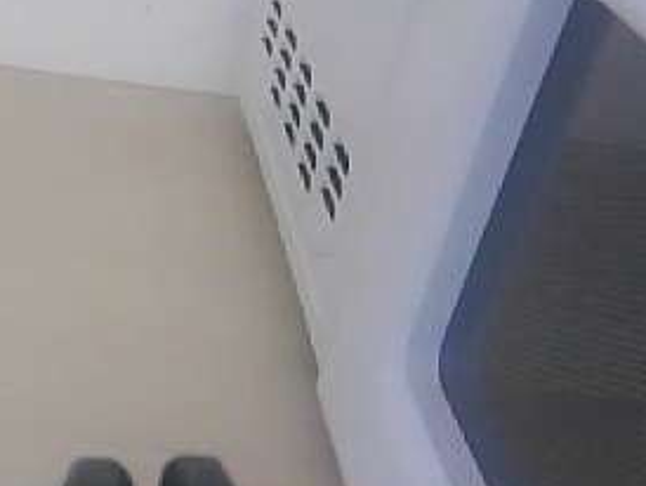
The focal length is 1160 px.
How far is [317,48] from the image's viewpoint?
0.489 meters

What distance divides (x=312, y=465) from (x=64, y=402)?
8.9 cm

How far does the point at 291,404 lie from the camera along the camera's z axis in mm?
427

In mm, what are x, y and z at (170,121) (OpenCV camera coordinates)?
(-79, -64, 605)

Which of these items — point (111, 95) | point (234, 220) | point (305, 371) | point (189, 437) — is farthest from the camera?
point (111, 95)

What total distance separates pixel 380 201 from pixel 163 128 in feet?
0.747

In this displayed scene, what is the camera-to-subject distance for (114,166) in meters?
0.552

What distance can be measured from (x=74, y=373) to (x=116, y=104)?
230 millimetres

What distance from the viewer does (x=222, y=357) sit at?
44.2 cm

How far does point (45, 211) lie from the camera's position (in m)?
0.502

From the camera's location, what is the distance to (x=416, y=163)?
0.374m

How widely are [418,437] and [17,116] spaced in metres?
0.297

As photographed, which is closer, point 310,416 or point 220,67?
point 310,416

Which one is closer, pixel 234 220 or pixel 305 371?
pixel 305 371

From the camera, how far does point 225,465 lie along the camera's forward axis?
0.390 meters

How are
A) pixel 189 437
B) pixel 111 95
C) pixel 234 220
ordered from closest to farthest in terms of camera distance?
pixel 189 437
pixel 234 220
pixel 111 95

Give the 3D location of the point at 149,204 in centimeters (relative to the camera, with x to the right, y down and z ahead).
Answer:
(-7.9, -1.8, 52.8)

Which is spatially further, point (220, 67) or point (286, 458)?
point (220, 67)

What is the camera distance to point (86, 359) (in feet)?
1.378

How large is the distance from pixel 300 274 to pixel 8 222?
127mm

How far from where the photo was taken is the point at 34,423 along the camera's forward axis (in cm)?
38.3

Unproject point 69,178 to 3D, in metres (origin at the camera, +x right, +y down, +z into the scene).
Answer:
(-0.117, -0.030, 0.531)

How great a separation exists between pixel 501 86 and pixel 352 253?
0.102m
